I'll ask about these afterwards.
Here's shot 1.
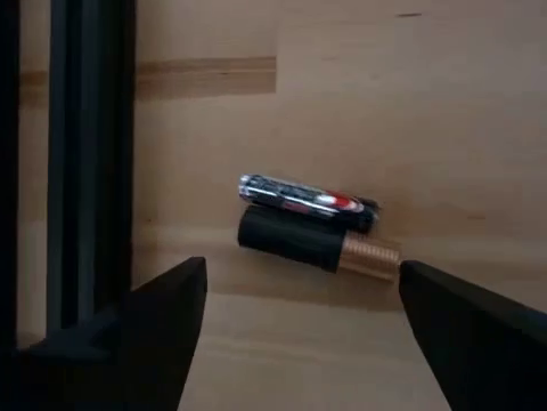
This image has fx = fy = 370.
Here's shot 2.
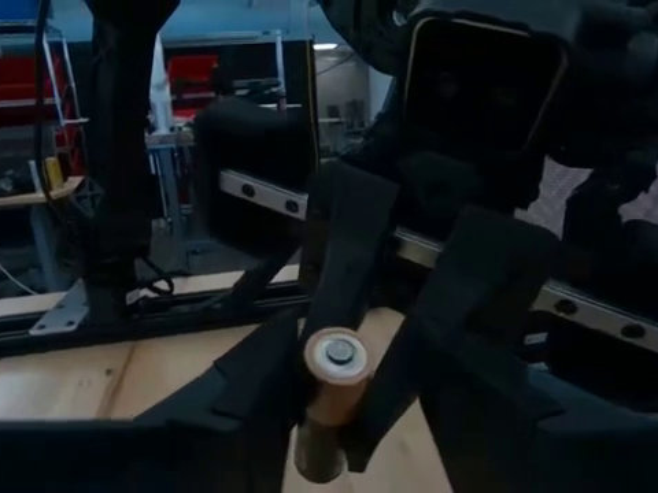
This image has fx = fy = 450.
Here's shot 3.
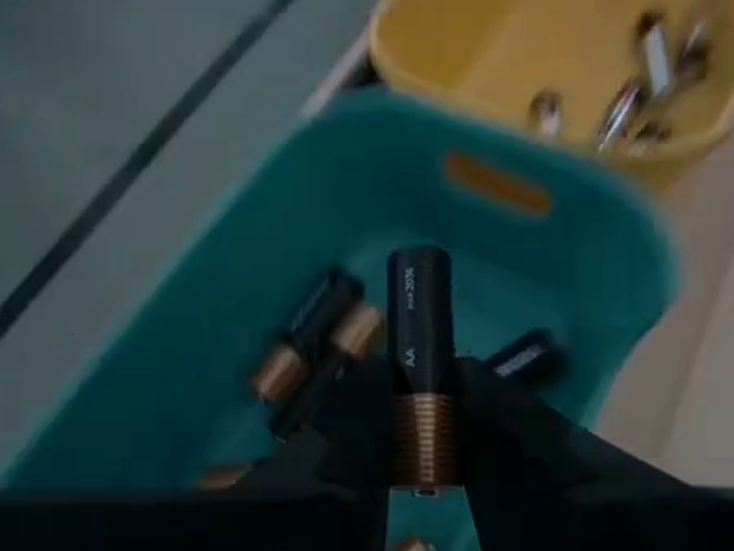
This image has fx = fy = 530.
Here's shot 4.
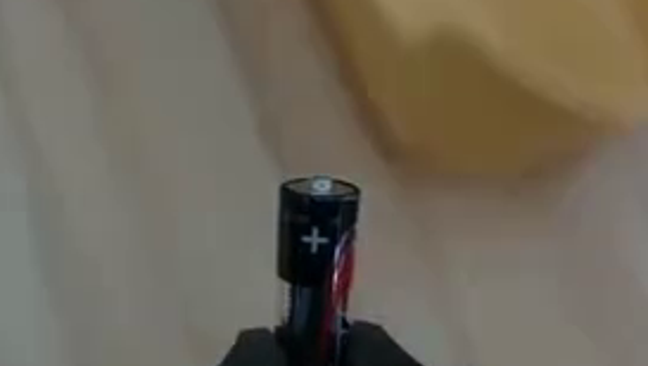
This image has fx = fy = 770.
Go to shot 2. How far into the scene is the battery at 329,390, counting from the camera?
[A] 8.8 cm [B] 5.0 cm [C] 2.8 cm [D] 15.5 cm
A
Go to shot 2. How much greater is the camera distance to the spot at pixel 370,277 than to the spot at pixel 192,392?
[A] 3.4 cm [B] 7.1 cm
B
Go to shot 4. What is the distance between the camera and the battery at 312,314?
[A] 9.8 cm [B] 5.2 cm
A
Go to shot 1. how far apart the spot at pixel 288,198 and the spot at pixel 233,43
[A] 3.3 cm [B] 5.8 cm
B
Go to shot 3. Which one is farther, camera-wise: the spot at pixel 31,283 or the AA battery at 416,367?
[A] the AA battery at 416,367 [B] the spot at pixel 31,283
B
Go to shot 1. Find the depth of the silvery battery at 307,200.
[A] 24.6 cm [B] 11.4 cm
B
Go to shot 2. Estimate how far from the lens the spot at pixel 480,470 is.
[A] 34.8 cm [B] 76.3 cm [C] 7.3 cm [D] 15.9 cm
C
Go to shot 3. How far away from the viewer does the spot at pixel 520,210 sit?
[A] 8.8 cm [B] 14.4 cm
B
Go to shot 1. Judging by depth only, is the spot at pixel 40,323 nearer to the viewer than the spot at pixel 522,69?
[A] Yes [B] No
B
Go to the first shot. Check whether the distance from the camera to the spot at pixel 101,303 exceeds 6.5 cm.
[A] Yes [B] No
A
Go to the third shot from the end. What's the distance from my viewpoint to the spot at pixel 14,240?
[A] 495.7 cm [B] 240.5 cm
B
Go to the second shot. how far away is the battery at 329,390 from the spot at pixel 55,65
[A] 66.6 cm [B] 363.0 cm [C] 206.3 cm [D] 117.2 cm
B
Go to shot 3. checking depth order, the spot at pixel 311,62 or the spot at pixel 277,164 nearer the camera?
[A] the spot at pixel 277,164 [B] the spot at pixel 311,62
A
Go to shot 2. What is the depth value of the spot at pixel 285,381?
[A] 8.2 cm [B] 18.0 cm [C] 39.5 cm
A
